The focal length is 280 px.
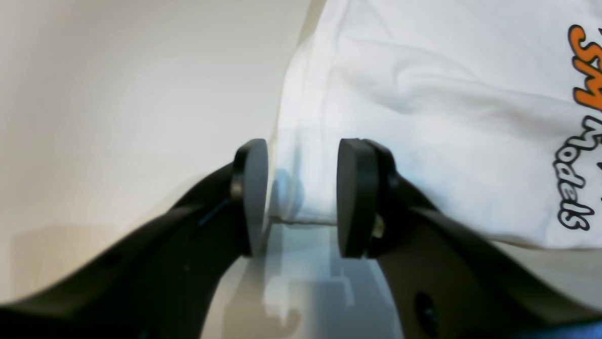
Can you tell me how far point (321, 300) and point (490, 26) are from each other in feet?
0.848

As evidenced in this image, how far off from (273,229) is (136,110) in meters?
0.109

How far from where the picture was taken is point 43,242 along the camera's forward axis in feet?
0.492

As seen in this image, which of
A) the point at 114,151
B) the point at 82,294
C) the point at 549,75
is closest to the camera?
the point at 82,294

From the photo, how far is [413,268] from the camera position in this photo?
7.5 cm

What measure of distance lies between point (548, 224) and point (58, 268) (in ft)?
1.076

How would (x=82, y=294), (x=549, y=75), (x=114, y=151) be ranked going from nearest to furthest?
(x=82, y=294) < (x=114, y=151) < (x=549, y=75)

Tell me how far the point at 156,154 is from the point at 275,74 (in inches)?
3.58

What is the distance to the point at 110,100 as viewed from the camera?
0.549ft

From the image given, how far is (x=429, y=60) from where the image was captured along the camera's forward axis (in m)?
0.203

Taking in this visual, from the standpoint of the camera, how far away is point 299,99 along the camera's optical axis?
7.17 inches

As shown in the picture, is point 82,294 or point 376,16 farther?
point 376,16

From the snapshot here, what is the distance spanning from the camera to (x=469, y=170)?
0.660 feet

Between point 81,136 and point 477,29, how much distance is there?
11.65 inches

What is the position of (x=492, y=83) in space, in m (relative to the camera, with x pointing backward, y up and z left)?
(-0.213, 0.069, -0.154)

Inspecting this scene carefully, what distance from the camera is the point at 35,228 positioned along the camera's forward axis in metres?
0.150

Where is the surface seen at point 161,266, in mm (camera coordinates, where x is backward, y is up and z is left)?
(-64, -22, 31)

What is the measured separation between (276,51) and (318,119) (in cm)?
5.8

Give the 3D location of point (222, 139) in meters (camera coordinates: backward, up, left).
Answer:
(-0.176, 0.019, 0.049)

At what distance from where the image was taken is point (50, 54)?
0.165 metres

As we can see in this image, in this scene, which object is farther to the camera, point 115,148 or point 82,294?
point 115,148

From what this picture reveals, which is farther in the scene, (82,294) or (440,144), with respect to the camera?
(440,144)

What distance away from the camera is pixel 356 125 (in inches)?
7.39
